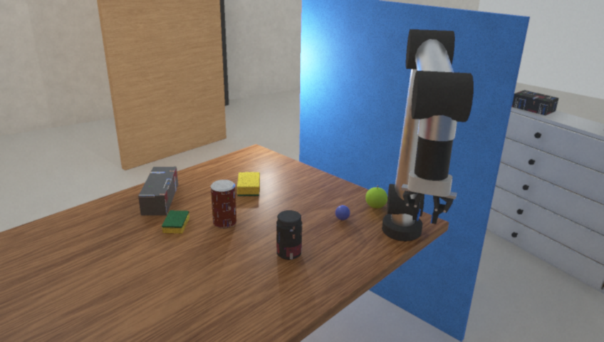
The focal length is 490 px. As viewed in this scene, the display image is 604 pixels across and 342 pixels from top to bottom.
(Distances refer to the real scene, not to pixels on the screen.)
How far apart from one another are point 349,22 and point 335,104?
0.318 metres

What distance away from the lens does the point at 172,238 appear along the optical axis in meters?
1.319

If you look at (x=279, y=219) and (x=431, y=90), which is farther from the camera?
(x=279, y=219)

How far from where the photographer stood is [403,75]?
168.4 centimetres

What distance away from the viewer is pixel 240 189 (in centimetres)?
153.1

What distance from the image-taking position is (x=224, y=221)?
1.354 meters

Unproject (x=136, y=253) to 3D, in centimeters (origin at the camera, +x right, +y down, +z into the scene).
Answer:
(-42.0, 20.9, 125.3)

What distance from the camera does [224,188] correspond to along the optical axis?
4.335 ft

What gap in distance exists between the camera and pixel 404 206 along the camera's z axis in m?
1.293

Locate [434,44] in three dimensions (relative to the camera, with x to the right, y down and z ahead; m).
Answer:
(0.264, -0.251, 0.983)

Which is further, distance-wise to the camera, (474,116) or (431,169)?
(474,116)

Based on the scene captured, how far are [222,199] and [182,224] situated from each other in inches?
5.15

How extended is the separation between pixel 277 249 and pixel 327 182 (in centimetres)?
45.8

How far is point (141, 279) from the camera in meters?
1.157

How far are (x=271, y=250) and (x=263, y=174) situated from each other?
0.460 m

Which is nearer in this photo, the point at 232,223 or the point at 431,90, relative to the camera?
the point at 431,90

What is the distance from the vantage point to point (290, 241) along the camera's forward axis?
1.209m
